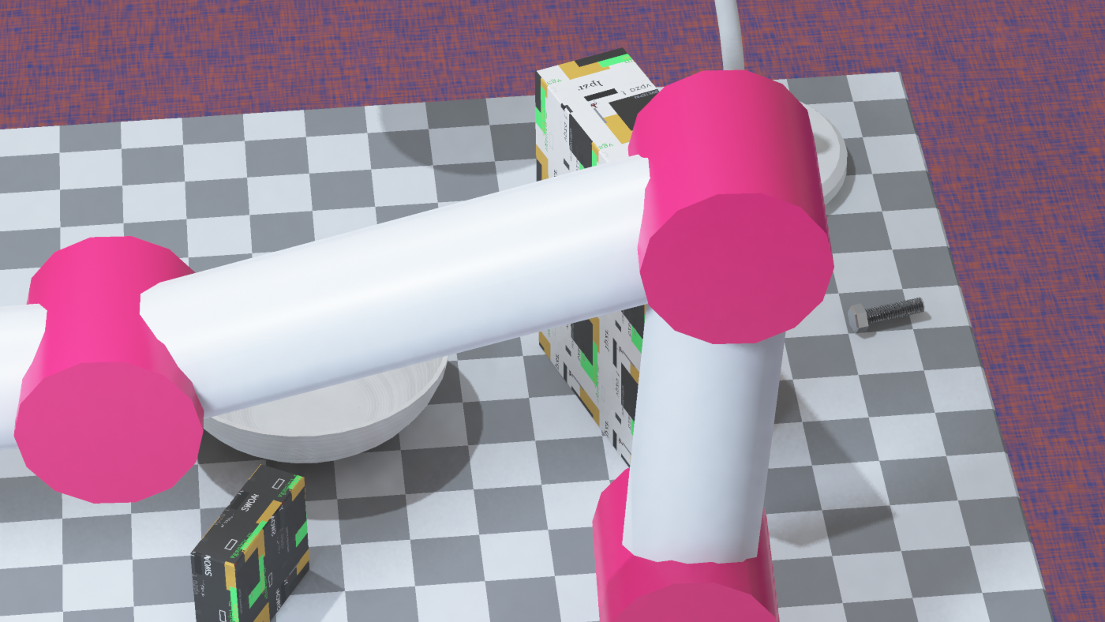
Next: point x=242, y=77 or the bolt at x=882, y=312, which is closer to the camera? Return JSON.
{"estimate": "bolt at x=882, y=312"}
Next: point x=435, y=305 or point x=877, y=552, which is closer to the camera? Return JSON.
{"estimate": "point x=435, y=305"}
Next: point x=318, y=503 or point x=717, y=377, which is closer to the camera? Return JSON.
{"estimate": "point x=717, y=377"}
